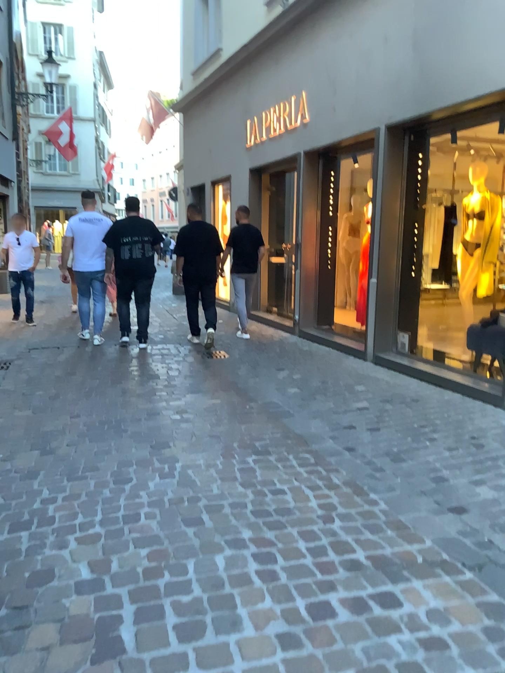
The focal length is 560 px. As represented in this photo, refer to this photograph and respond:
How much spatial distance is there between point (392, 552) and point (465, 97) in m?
3.60

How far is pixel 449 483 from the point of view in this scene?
9.82 ft

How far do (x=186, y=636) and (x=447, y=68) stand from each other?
14.6 ft

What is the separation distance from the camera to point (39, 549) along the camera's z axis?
7.48 feet

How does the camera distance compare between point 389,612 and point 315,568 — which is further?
point 315,568

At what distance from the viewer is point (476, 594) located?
6.77 ft

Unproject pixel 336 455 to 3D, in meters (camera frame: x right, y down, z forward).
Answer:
(0.52, 0.76, 3.40)

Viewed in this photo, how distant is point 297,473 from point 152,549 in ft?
3.53

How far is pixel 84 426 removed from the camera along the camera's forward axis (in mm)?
3809

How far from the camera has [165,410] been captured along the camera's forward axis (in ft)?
13.7

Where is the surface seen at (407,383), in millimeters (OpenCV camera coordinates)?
(1301, 456, 4664)

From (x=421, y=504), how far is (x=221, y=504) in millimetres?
989

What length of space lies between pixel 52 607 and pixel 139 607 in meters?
0.29

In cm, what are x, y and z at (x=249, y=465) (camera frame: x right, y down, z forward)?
(-1, 78, 321)

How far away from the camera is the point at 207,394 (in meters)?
4.59

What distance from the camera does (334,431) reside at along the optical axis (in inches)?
151

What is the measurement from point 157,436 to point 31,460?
0.77m

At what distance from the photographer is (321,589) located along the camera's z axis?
205 centimetres

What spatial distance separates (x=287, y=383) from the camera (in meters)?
4.90
